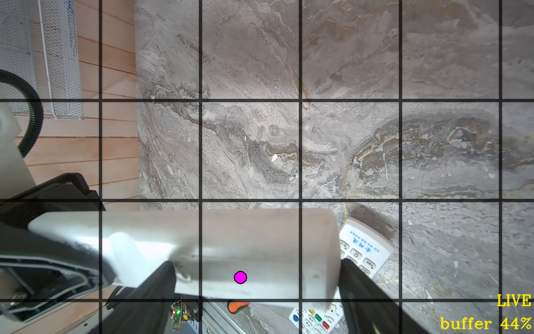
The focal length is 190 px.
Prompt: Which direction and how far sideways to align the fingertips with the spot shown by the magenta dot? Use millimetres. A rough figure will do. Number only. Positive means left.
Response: +5

